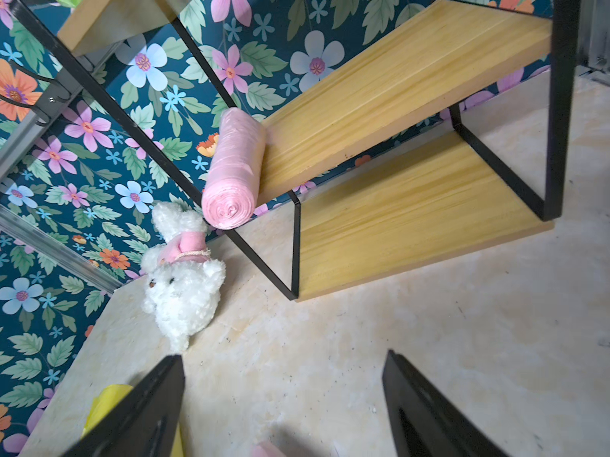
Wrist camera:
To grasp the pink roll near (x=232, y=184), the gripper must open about 4.5cm.
